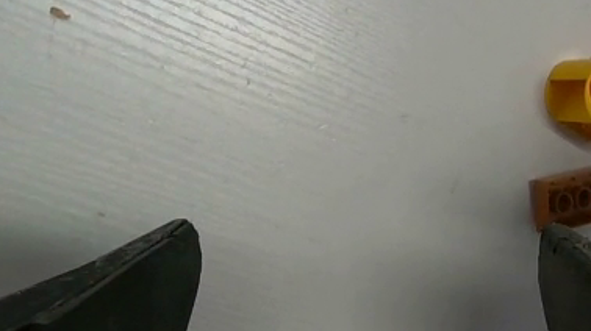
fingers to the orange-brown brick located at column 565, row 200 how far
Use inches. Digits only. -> 9.2
